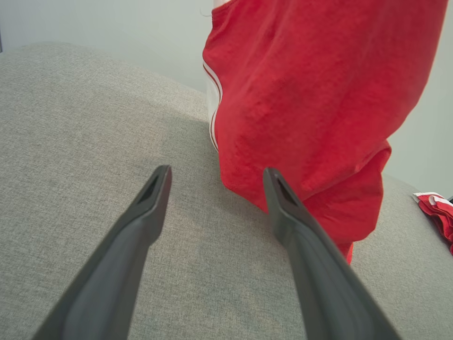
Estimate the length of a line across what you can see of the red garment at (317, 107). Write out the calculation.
Physical size: about 16.7 cm
Endpoints: (214, 82), (397, 127)
Size in the image = sqrt((397 - 214)^2 + (127 - 82)^2) = 188 px
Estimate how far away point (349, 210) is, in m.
0.200
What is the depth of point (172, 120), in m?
0.342
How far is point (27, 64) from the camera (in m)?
0.326
